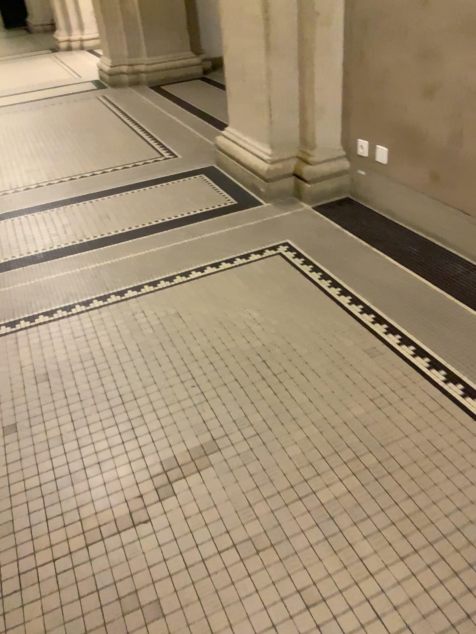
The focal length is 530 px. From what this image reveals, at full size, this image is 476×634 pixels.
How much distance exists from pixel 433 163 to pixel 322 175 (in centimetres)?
74

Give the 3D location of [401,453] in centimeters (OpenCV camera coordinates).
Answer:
(48, 42, 155)

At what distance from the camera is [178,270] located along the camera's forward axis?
2.58 m

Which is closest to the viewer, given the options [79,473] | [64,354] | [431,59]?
[79,473]

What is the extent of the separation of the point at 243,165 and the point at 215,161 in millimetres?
516

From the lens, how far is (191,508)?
1.46 m

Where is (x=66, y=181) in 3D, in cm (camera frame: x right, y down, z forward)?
(-123, -94, 382)

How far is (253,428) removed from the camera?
168 cm

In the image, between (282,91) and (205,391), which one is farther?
(282,91)

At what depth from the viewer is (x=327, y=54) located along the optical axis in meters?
2.77

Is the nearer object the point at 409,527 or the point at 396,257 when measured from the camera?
the point at 409,527

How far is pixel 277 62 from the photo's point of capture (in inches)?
114

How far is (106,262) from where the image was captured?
8.91 ft

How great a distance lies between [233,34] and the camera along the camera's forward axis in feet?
9.93

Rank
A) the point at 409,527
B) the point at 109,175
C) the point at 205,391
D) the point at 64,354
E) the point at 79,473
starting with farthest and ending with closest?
1. the point at 109,175
2. the point at 64,354
3. the point at 205,391
4. the point at 79,473
5. the point at 409,527

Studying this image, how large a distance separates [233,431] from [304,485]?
0.30 metres

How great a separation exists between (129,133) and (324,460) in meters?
3.95

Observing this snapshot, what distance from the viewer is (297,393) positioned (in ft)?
5.90

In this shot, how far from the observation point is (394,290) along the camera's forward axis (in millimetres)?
2266

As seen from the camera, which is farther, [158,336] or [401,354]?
[158,336]

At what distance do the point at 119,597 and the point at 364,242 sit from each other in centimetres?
195

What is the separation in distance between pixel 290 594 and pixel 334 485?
33cm

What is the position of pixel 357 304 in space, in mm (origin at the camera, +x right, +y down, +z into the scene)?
(498, -23, 2195)
